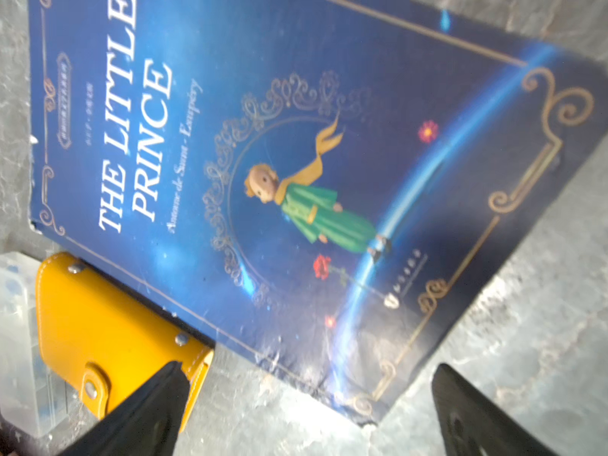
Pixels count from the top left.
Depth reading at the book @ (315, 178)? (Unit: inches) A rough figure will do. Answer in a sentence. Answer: The camera sees the book @ (315, 178) at a depth of 4 inches.
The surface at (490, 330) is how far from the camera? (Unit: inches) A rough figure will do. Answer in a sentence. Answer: From the lens, the surface at (490, 330) is about 4 inches away.
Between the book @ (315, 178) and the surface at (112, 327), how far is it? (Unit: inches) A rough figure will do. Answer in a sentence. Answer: The Euclidean distance from the surface at (112, 327) to the book @ (315, 178) measures 5 inches.
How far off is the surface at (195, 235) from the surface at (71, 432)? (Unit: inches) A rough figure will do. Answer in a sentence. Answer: Between the surface at (71, 432) and the surface at (195, 235), the distance is 9 inches.
